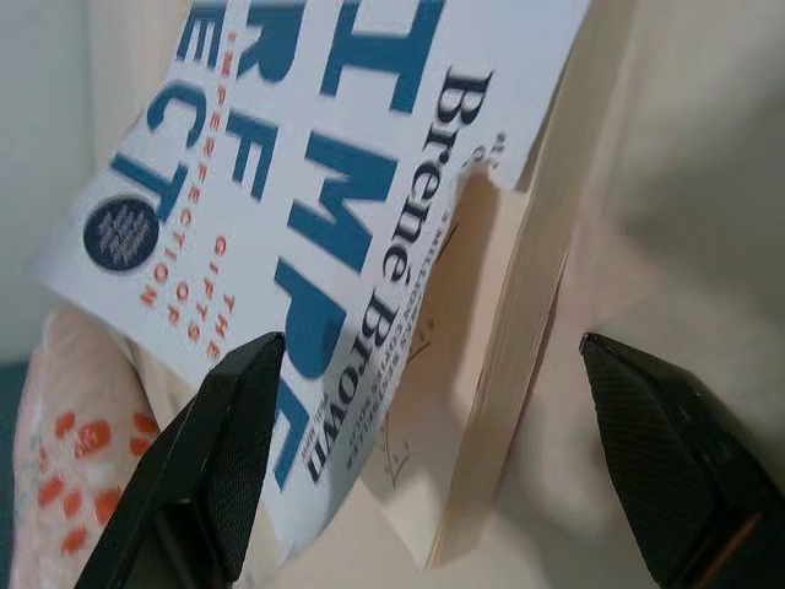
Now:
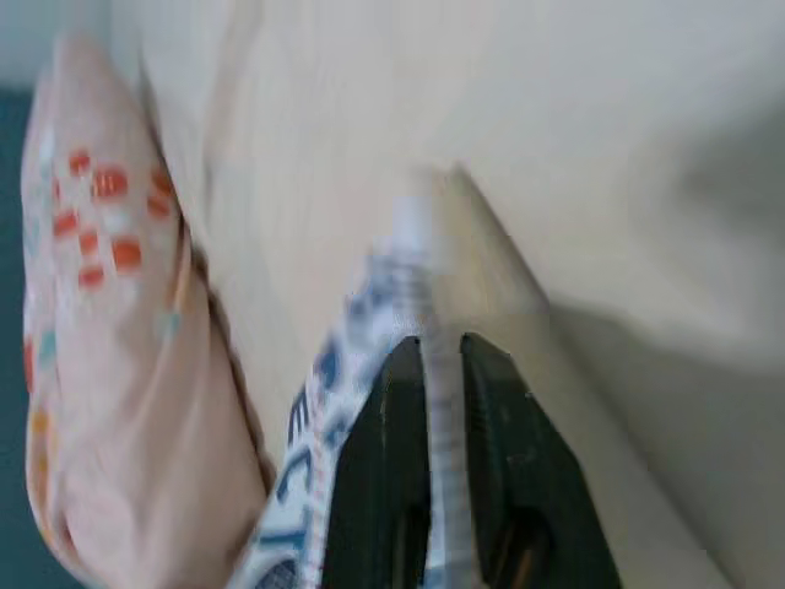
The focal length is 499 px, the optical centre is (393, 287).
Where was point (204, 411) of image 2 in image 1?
out of view
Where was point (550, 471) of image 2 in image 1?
on the gripper
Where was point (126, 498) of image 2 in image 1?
out of view
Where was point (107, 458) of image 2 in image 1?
out of view
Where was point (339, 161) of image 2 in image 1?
hidden
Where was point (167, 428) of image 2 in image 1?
out of view
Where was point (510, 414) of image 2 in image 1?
on the gripper
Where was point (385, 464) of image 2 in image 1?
on the gripper
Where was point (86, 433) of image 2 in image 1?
out of view
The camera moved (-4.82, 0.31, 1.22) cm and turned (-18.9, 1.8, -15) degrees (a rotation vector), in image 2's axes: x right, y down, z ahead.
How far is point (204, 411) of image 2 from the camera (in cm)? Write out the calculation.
Match in image 1: out of view, so can't triangulate
Depth by eye ~ 38.8 cm
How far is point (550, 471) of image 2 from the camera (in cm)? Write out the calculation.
Match in image 1: it moves with the camera, so can't triangulate
Depth by eye ~ 7.1 cm
